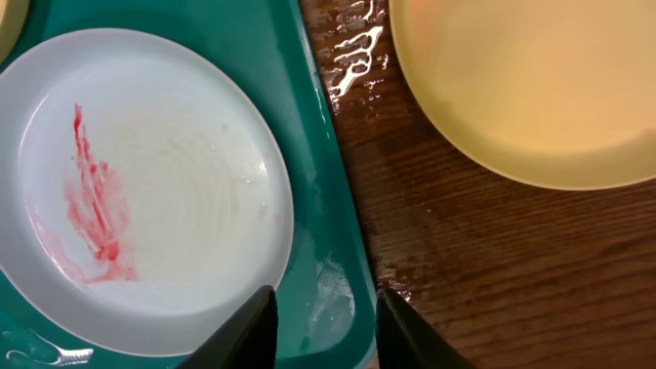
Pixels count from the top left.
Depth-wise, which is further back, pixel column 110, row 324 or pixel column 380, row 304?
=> Pixel column 110, row 324.
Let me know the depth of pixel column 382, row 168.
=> 7.3 in.
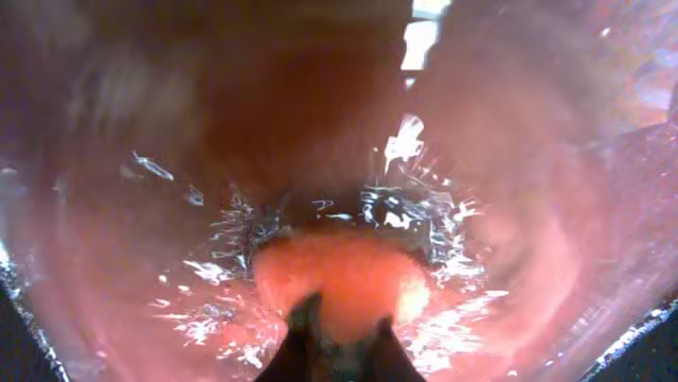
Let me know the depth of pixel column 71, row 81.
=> 2.4 in.
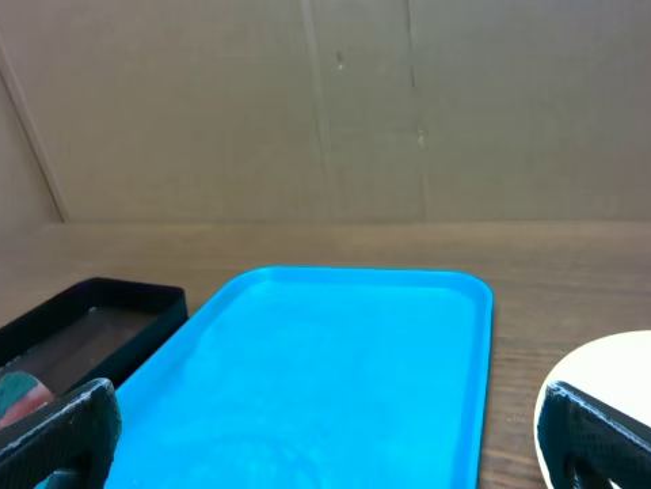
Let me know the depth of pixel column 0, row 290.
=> 27.1 in.
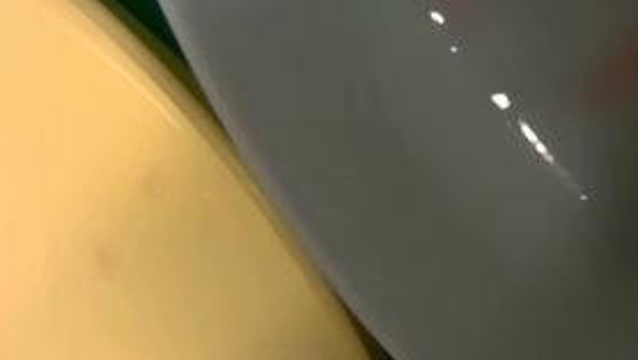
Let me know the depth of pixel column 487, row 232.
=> 3.0 in.
